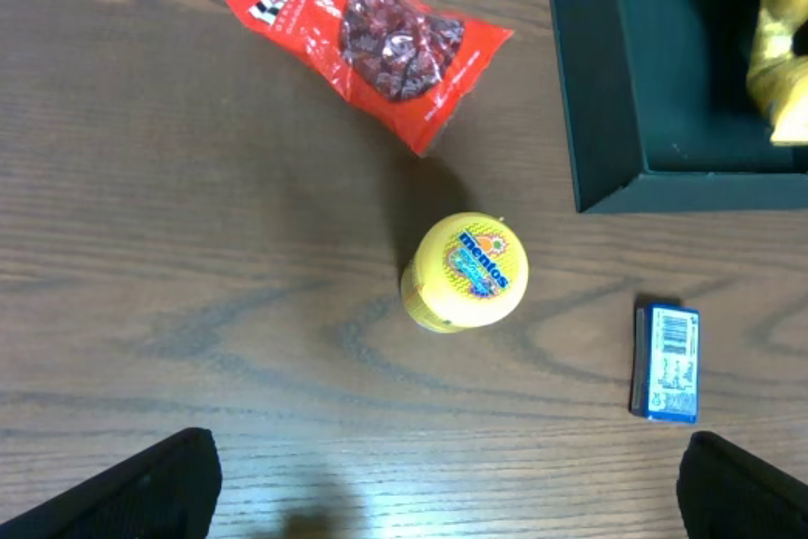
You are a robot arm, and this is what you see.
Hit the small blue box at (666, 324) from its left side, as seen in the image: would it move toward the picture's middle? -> no
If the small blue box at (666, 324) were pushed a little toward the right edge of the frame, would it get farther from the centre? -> yes
